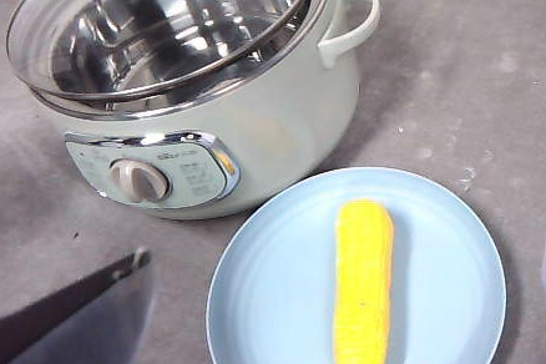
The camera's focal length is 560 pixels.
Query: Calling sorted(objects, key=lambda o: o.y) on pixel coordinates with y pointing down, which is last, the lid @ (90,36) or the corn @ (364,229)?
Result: The corn.
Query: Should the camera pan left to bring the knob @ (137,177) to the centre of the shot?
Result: Yes.
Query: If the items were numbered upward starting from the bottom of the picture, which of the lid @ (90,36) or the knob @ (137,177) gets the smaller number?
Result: The knob.
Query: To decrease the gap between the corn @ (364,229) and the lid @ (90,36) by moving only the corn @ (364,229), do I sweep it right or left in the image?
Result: Left.
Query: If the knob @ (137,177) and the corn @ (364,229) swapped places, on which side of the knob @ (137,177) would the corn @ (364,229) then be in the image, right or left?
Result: Left.
